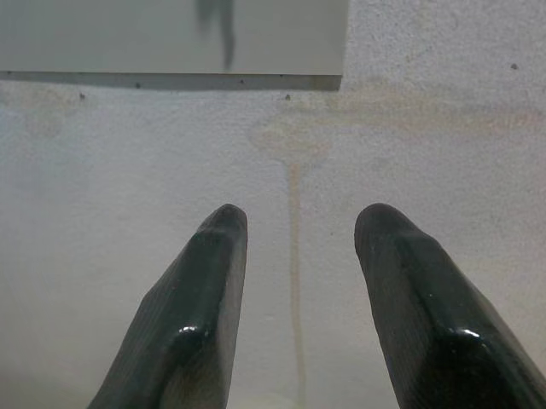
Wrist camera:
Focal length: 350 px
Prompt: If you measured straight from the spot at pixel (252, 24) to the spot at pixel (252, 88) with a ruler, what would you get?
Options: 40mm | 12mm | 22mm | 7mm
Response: 40mm

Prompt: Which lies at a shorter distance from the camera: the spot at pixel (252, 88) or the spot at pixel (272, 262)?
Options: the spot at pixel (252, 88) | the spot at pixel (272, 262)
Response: the spot at pixel (252, 88)

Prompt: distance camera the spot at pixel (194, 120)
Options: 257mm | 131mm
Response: 257mm

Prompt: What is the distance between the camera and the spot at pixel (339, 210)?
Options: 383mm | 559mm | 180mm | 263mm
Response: 263mm

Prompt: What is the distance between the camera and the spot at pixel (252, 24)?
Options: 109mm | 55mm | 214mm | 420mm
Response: 214mm

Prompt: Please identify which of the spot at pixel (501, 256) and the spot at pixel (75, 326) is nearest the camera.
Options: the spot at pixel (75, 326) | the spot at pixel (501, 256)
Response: the spot at pixel (501, 256)

